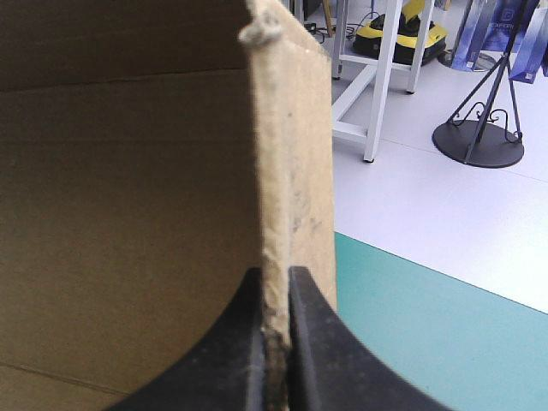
Is distance camera to the spot at pixel (446, 62) smaller than 4 ft? Write 1 for yes and 0 for no. Answer: 0
How far is the spot at pixel (470, 54) from me, looking through this camera? Answer: approximately 6.5 ft
how much deeper in the frame is the spot at pixel (413, 31) than the spot at pixel (303, 382) Answer: approximately 8.6 ft
Which is nearer to us in this shot, the spot at pixel (203, 318) or the spot at pixel (362, 138)? Answer: the spot at pixel (203, 318)
If I'm looking through this camera, how far away is the spot at pixel (192, 111)? Answer: approximately 0.7 ft
